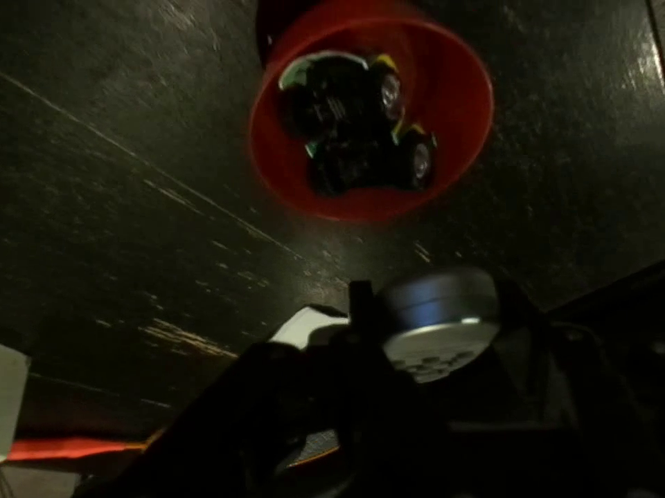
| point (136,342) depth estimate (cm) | 45.8 |
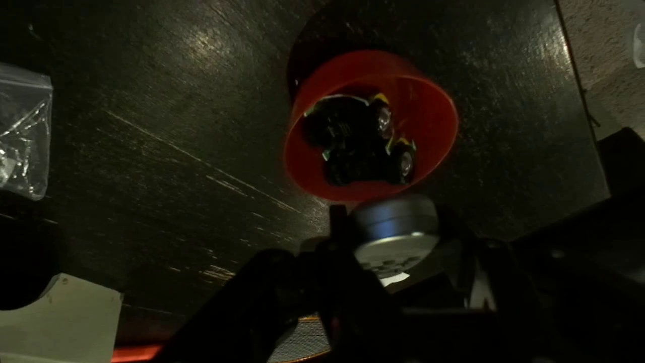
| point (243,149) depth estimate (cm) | 30.0 |
